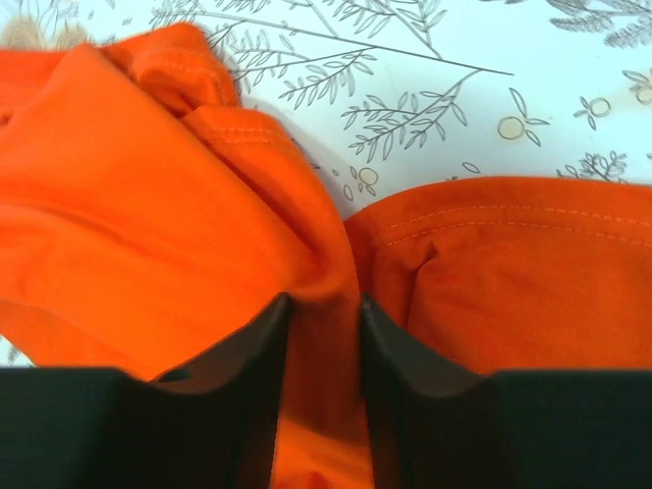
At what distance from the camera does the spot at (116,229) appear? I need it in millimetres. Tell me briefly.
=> Around 171 millimeters.
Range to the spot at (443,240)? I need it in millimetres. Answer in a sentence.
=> I'd estimate 152 millimeters.
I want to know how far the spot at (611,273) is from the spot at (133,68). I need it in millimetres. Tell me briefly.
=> Somewhere around 209 millimeters.
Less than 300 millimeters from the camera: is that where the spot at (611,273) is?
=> yes
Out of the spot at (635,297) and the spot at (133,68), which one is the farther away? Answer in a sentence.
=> My answer is the spot at (133,68).
